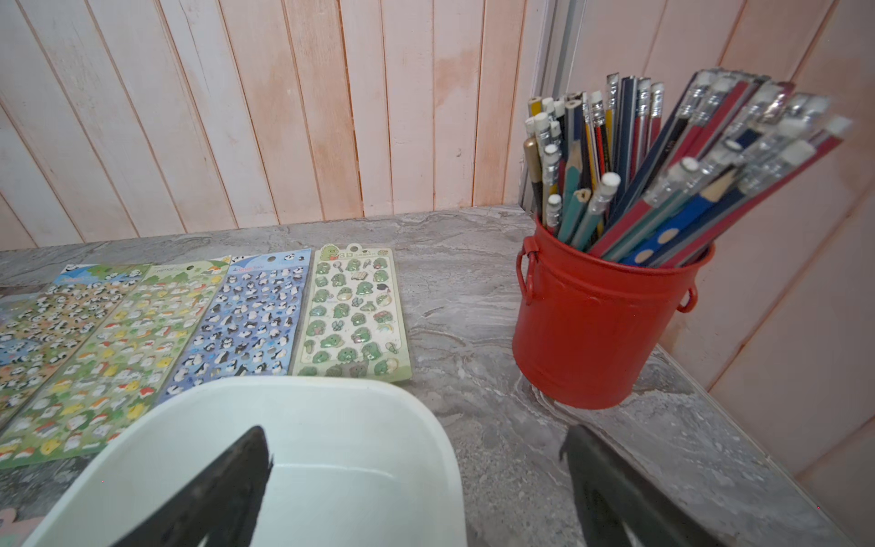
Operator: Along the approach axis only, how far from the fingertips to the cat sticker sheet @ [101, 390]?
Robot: 116 mm
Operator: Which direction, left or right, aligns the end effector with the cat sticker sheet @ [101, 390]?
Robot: left
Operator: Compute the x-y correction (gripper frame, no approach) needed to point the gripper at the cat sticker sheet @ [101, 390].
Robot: left: 259 mm / down: 105 mm
